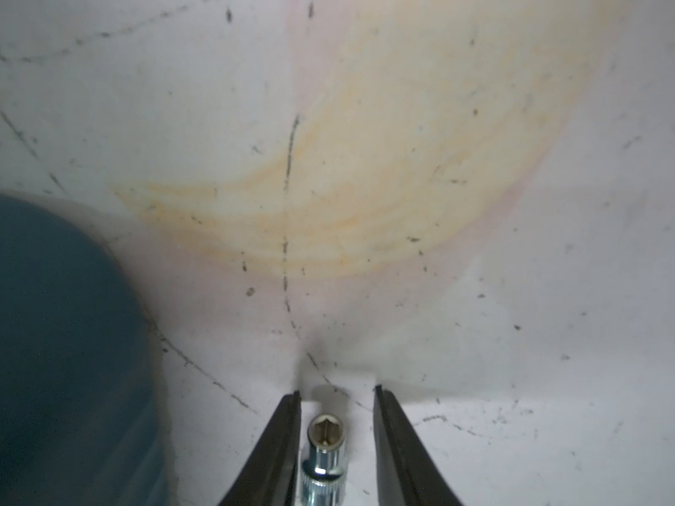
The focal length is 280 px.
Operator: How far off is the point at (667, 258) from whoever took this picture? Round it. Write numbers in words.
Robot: eight centimetres
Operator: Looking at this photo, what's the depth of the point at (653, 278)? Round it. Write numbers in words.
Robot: eight centimetres
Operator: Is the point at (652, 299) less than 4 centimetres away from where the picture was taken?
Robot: no
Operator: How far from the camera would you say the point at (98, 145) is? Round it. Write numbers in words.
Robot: eight centimetres
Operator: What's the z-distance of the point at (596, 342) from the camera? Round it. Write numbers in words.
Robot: nine centimetres
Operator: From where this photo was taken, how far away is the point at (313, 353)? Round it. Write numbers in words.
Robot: ten centimetres
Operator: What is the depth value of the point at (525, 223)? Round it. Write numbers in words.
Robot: eight centimetres
